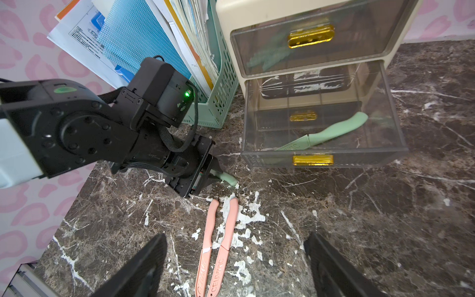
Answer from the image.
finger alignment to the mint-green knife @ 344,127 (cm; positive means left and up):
[-16, 0]
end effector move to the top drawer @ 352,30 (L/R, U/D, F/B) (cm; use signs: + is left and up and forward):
[-13, 12, 16]
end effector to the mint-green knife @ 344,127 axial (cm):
18
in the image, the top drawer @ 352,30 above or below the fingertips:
above
